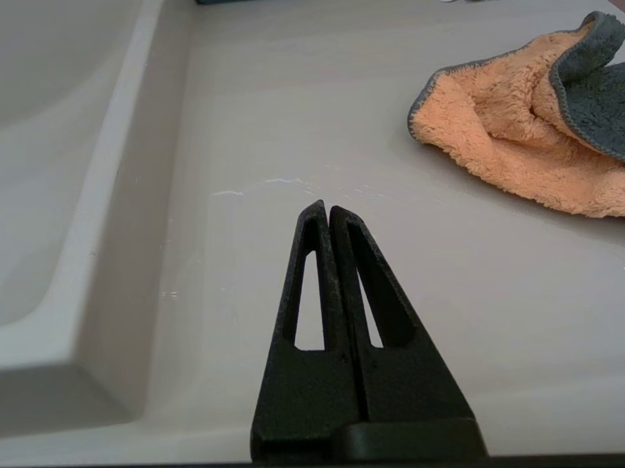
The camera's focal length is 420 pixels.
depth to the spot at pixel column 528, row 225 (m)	0.238
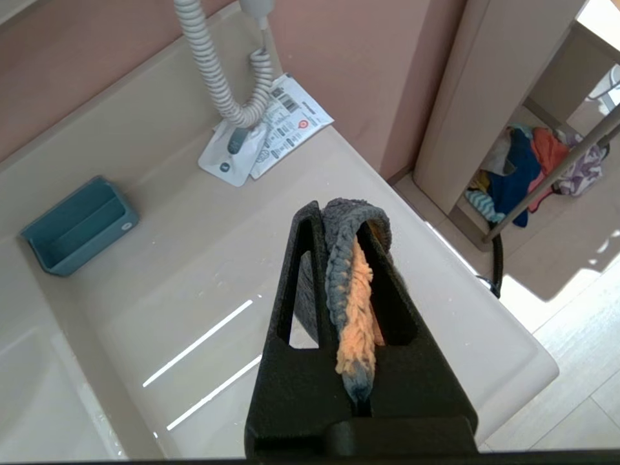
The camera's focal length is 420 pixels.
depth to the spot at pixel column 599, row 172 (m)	1.192
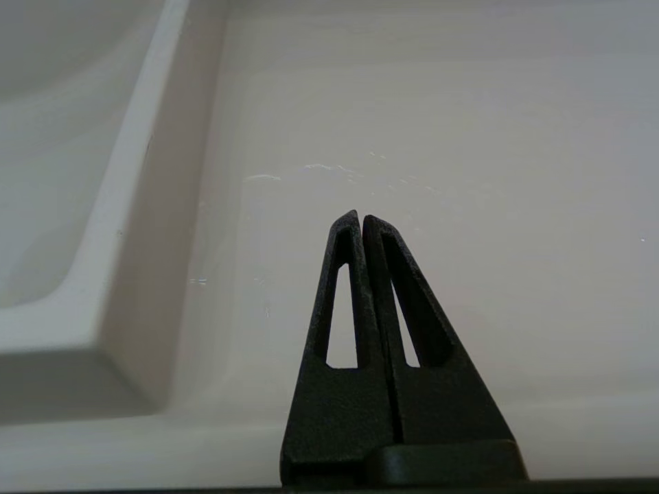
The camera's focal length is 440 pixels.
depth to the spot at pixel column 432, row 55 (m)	0.334
